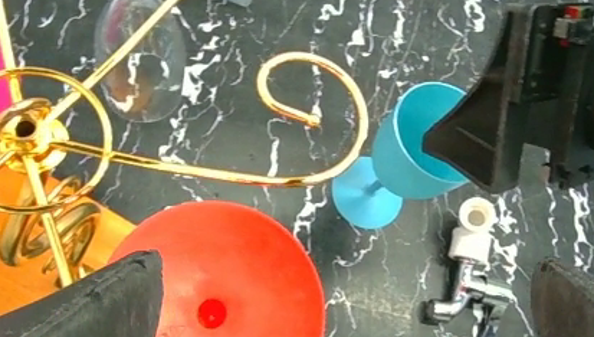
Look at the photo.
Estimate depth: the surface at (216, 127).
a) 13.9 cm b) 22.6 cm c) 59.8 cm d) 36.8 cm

c

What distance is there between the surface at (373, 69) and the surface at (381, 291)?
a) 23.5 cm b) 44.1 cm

a

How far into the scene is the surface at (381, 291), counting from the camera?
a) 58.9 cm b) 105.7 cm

a

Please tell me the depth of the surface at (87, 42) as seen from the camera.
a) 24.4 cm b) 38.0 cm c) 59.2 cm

c

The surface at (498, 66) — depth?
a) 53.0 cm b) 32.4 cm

b

